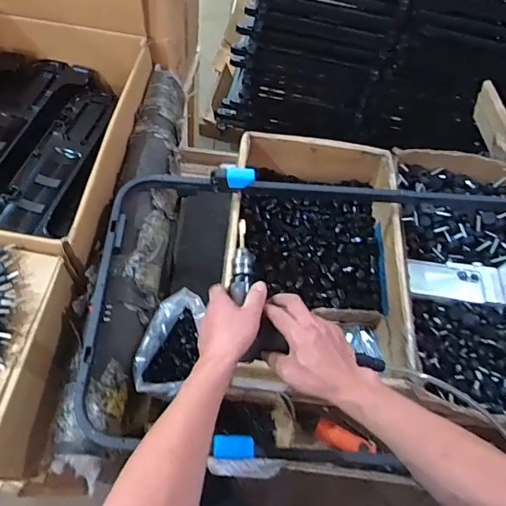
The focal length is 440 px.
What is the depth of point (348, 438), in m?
0.850
